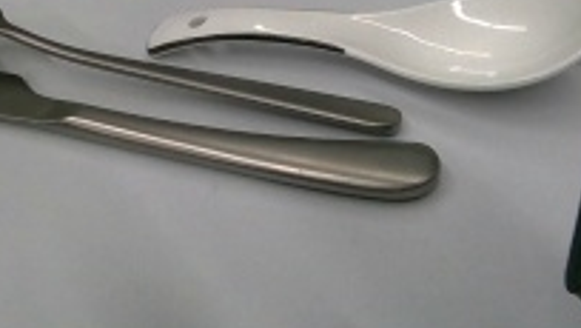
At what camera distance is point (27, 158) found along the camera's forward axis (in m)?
0.180

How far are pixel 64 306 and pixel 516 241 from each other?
0.111m

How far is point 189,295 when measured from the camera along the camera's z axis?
151mm

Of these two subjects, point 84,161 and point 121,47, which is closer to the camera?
point 84,161

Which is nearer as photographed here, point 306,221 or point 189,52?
point 306,221

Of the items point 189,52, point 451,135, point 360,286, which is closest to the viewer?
point 360,286

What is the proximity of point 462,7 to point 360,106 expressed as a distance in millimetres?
46

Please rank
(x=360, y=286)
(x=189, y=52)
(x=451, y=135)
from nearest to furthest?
(x=360, y=286) < (x=451, y=135) < (x=189, y=52)

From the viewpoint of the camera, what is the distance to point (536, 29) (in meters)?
0.180

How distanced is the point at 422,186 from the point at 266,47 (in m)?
0.073

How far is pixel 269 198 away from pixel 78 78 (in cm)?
8.2

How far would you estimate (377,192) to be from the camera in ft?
0.536

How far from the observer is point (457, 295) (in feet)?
0.489

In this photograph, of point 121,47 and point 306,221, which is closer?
point 306,221

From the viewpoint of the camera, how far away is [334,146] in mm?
170

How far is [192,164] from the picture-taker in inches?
6.92

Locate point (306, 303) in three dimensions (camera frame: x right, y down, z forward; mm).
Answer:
(3, 32, 149)

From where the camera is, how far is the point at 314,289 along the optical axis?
5.95 inches

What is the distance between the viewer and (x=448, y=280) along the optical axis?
0.151m

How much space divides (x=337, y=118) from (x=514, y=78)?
47 millimetres

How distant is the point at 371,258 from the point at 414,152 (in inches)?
1.22

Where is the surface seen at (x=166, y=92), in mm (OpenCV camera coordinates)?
(-40, -23, 194)

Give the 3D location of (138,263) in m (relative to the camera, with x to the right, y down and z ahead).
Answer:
(-0.039, 0.025, 0.157)
